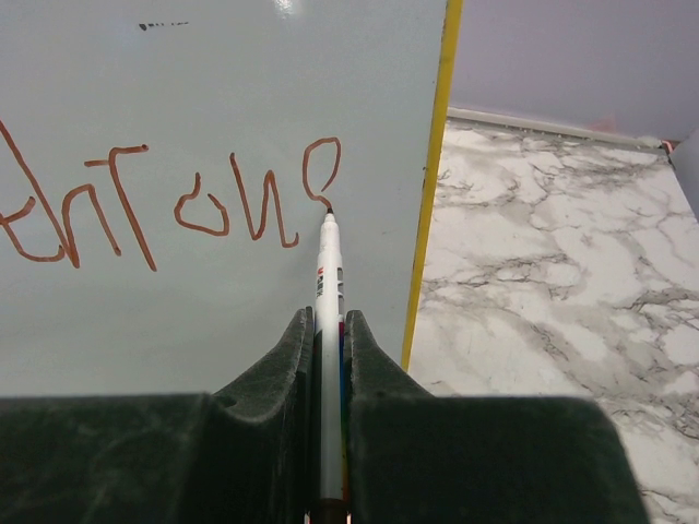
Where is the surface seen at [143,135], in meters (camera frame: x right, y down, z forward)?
(-0.074, -0.046, 0.151)

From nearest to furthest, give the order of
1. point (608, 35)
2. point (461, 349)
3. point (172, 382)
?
1. point (172, 382)
2. point (461, 349)
3. point (608, 35)

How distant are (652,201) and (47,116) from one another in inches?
22.55

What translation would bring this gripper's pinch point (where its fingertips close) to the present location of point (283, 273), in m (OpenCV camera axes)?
(-0.028, -0.016, 0.056)

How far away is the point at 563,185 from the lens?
492 millimetres

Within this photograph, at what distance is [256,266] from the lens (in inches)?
7.87

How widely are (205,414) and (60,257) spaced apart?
0.562 feet

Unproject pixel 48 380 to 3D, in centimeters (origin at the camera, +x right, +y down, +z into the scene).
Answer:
(-15.2, 5.8, 21.1)

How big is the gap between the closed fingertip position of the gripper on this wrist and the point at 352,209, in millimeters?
61

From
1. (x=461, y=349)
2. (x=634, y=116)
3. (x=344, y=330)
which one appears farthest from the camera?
(x=634, y=116)

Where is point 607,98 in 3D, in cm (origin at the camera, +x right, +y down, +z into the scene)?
(32.2, -21.1, 53.6)

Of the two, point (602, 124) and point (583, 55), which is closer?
point (583, 55)

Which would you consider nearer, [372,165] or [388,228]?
[372,165]

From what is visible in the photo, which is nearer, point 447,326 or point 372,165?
point 372,165

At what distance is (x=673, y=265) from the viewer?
44.0 cm

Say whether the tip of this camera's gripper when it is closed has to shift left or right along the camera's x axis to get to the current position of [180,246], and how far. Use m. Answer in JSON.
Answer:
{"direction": "left", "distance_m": 0.068}

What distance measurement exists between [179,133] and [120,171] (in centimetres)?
2.7

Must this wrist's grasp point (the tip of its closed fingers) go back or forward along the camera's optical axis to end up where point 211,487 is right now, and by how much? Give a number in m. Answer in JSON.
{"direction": "back", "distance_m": 0.109}

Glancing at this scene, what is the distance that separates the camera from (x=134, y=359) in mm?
216

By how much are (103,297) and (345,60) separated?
145 mm

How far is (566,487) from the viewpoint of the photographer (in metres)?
0.03

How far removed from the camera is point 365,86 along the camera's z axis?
15.7 centimetres

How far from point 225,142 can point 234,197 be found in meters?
0.02

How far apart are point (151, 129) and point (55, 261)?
0.237ft

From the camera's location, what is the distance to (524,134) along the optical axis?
1.769 feet

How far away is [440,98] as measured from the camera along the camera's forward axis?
0.541 feet

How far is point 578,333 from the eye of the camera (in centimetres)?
38.3
